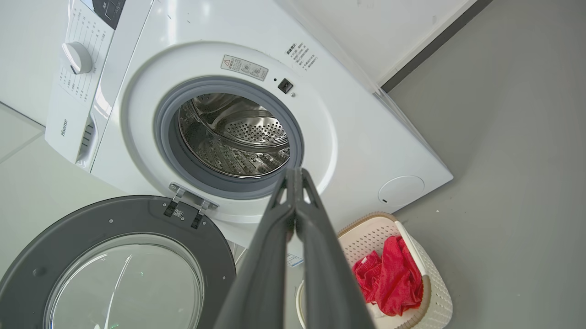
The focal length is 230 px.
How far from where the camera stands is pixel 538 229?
0.397 m

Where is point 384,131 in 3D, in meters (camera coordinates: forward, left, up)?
(0.470, -0.194, 0.064)

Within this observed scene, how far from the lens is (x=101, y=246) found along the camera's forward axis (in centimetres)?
47.6

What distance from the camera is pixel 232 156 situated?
926 millimetres

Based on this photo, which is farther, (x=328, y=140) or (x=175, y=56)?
(x=328, y=140)

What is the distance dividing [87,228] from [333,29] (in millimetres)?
985

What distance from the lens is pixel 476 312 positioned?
40.8 centimetres

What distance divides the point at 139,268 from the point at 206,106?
596mm

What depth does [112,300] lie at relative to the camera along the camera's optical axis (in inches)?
18.34

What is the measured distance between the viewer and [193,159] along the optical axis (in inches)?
24.28

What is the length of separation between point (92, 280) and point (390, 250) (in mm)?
648

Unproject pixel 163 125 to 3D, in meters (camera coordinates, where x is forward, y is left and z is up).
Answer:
(0.498, 0.282, 0.080)

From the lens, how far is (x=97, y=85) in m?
0.433

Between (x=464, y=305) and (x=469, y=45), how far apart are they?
2.745 ft

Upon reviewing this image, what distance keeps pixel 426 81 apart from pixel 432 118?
8.19 inches

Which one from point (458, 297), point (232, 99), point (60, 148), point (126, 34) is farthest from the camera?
point (232, 99)

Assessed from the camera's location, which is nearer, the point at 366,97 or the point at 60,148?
the point at 366,97

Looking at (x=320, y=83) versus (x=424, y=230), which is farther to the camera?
(x=424, y=230)

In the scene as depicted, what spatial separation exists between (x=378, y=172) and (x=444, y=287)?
0.266 metres

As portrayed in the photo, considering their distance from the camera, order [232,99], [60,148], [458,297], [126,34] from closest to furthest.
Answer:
[126,34], [458,297], [60,148], [232,99]

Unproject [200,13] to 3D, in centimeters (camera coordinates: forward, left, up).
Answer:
(34.9, 14.1, 23.2)

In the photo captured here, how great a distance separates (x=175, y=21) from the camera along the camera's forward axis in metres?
0.358

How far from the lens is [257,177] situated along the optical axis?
677 mm
